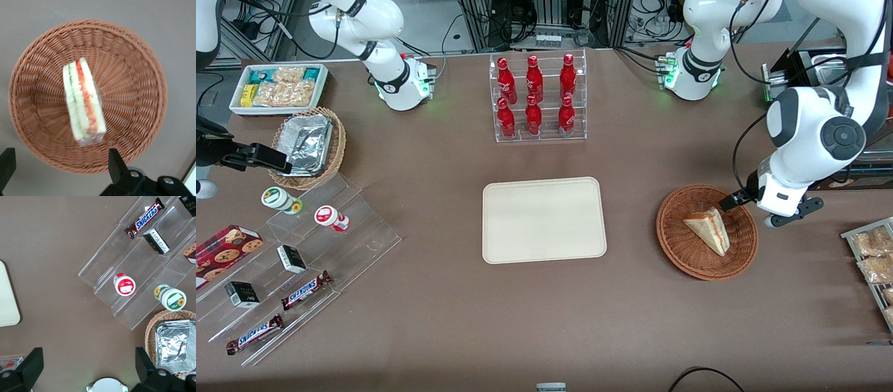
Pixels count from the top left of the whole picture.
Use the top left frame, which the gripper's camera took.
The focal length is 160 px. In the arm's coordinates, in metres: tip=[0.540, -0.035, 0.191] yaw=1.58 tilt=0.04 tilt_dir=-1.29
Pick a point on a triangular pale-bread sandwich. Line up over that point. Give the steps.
Triangular pale-bread sandwich: at (83, 102)
Going straight down, the gripper lands at: (72, 108)
Gap right in the image ≈ 0.023 m
Gap up in the image ≈ 0.033 m
Image right, in the arm's axes = (cos(yaw), sin(yaw)) = (cos(1.58), sin(1.58)) = (-0.009, 1.000)
Image up, in the arm's axes = (-sin(yaw), cos(yaw)) = (-1.000, -0.009)
Move = gap right · image right + gap up · image up = 0.023 · (-0.009, 1.000) + 0.033 · (-1.000, -0.009) = (-0.033, 0.023) m
Target = tip + move = (0.540, -0.035) + (-0.033, 0.023) = (0.507, -0.012) m
Distance to move = √((-0.033)² + 0.023²) = 0.040 m
Lined up already (within 0.02 m)? 0.040 ≥ 0.02, so no
